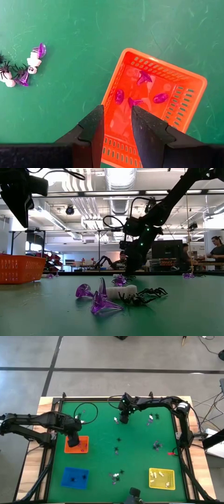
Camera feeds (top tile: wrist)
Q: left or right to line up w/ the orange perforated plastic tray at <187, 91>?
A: I'm going with right.
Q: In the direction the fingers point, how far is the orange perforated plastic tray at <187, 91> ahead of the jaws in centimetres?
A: Looks like 10.0 centimeters.
